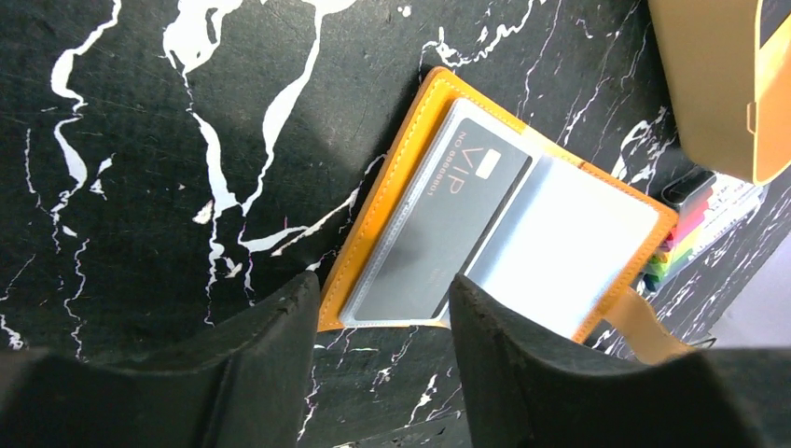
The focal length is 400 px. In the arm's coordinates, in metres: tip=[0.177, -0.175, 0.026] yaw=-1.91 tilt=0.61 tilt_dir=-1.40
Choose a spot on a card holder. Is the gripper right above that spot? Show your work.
Card holder: at (443, 88)
Going straight down, the gripper lands at: (378, 272)
Offset right in the picture: about 0.024 m
Offset up in the picture: about 0.064 m
Picture right, in the arm's axes = (cos(yaw), sin(yaw)) = (cos(-1.91), sin(-1.91)) = (-0.333, -0.943)
Picture up, in the arm's axes = (-sin(yaw), cos(yaw)) = (0.943, -0.333)
Move = offset right * picture right + offset up * picture up = 0.024 * (-0.333, -0.943) + 0.064 * (0.943, -0.333) = (0.052, -0.044) m
Target = tip + move = (0.177, -0.175) + (0.052, -0.044) = (0.229, -0.219) m
Distance to move = sqrt(0.052^2 + (-0.044)^2) = 0.068 m
Lined up (within 0.02 m)? 0.068 >= 0.02, so no
